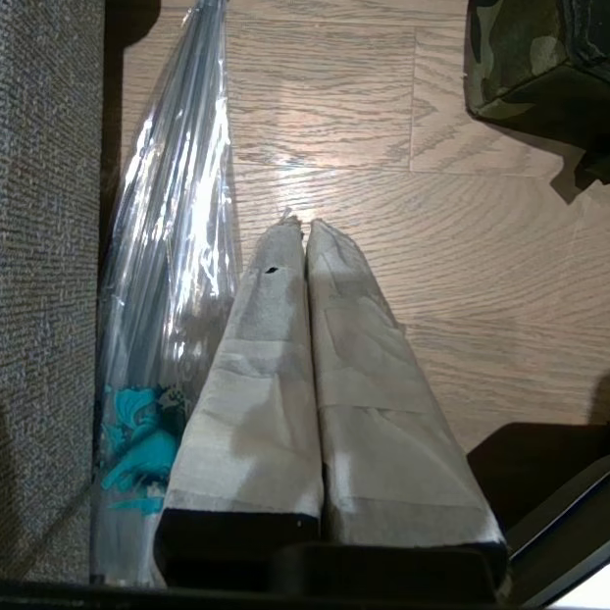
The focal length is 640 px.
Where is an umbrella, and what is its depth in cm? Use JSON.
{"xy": [177, 205], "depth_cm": 54.1}
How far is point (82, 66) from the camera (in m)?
0.407
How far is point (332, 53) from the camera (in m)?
0.574
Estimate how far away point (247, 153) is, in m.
0.579
